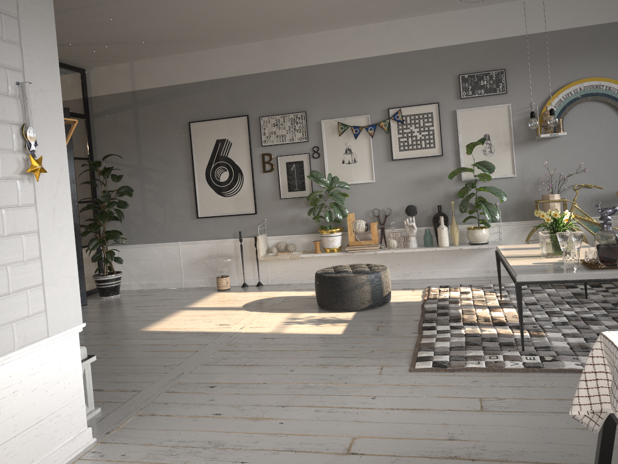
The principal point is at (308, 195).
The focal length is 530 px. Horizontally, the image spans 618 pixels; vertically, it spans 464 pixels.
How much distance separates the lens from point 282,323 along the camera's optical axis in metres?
4.67

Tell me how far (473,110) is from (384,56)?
3.92ft

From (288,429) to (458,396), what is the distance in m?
0.93

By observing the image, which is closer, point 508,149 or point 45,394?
point 45,394

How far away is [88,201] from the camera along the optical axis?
23.2 feet

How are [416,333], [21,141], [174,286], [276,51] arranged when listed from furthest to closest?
[174,286] > [276,51] > [416,333] > [21,141]

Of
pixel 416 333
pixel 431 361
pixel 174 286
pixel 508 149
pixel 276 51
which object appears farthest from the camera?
pixel 174 286

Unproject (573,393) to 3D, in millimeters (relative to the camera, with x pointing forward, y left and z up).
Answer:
(2760, -1365, -1020)

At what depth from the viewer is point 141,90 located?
7.01 meters

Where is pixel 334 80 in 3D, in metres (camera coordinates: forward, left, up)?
(6.36, -0.31, 1.37)

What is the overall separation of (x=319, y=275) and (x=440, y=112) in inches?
95.6

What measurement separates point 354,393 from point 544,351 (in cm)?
128

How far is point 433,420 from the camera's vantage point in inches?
102

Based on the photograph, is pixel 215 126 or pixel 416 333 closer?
pixel 416 333

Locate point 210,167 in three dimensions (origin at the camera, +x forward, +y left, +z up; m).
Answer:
(6.78, 1.25, 0.36)

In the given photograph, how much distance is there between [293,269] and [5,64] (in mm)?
4664

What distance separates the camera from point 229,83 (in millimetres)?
6700

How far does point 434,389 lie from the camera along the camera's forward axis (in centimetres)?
296

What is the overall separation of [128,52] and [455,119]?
400cm

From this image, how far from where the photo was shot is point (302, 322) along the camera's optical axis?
4.64 m

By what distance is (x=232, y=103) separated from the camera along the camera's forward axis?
22.0ft

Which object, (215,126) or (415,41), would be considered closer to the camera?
(415,41)

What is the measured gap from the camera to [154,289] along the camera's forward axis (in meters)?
6.98
